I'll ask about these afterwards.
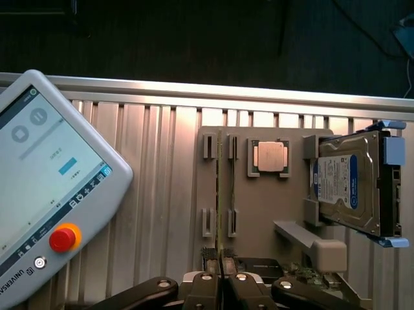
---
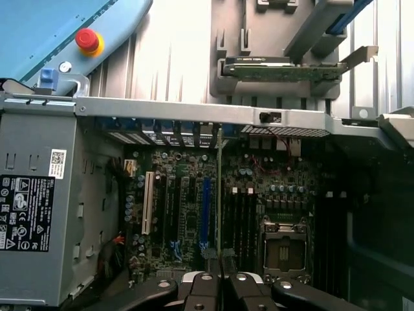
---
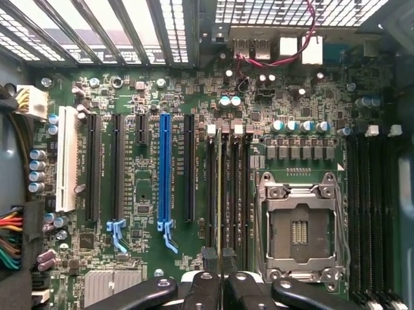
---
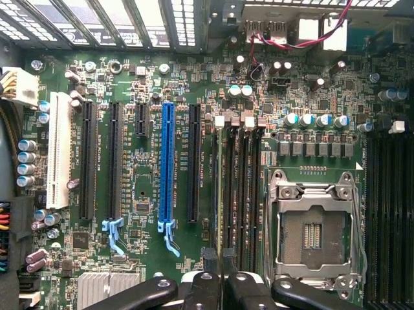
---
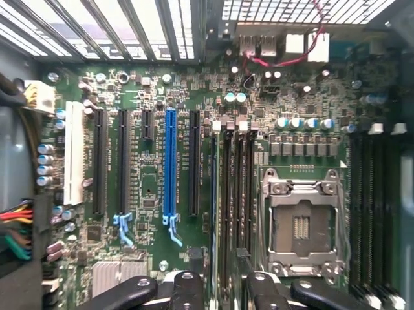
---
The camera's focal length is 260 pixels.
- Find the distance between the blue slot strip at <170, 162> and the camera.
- 22 cm
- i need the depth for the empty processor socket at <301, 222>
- 23 cm
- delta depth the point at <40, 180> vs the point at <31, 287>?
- 3 cm
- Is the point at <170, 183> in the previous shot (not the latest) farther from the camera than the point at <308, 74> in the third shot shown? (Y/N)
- N
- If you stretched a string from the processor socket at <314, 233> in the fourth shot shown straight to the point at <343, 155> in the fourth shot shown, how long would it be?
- 7 cm
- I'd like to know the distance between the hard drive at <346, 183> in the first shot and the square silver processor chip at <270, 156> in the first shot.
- 11 cm
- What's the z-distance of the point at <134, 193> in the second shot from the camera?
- 37 cm
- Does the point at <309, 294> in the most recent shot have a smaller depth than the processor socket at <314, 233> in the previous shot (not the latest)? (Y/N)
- Y
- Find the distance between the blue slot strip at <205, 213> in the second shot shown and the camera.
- 36 cm
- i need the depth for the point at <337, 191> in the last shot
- 22 cm
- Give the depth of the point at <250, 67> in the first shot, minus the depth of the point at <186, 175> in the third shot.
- 106 cm
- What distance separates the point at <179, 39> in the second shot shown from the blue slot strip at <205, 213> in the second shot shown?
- 28 cm
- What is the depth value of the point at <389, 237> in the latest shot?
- 23 cm
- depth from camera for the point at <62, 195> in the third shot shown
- 21 cm
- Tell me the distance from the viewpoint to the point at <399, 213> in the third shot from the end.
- 23 cm
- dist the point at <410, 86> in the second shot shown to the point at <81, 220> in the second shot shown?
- 52 cm
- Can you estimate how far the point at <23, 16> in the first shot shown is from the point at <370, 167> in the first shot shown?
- 156 cm
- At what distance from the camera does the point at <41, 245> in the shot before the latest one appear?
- 20 cm
